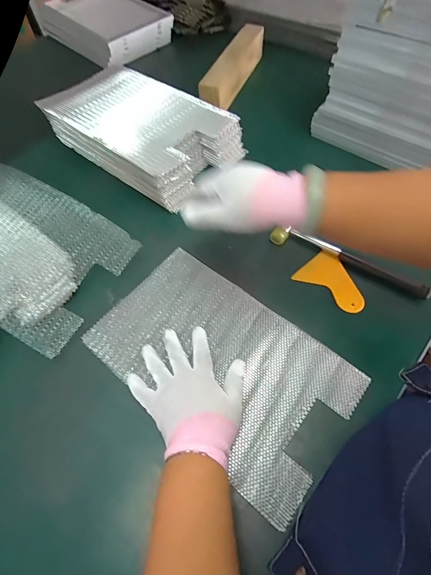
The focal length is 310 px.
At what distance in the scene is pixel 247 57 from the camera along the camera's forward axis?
2.337 feet

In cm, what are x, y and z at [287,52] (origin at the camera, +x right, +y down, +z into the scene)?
(18.3, -60.3, 79.6)

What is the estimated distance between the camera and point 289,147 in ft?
3.001

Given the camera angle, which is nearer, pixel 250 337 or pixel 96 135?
pixel 250 337

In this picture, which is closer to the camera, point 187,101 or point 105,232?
point 105,232

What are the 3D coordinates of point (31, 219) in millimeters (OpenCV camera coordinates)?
(-273, -101, 462)

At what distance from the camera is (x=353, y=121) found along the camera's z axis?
1.802ft

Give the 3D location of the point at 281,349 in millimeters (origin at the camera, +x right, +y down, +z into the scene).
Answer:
(88, 82, 415)

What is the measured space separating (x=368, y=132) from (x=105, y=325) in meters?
0.545

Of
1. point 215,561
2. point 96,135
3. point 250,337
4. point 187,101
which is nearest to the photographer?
point 215,561

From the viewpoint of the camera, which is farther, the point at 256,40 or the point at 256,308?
the point at 256,40

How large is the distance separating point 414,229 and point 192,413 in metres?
0.288

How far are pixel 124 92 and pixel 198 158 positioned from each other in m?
0.217

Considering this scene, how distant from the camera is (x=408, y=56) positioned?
44.8 cm

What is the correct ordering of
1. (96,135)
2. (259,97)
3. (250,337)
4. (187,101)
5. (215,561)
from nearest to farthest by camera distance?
(215,561) → (250,337) → (96,135) → (187,101) → (259,97)

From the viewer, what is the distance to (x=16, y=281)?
16.81 inches

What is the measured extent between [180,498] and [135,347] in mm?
198

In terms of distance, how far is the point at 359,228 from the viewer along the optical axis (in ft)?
1.036

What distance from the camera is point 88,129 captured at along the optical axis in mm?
551

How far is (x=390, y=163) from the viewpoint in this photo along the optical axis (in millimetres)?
564

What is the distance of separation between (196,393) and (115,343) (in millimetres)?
142

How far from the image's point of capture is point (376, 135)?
21.34 inches

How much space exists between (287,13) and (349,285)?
3.358 ft
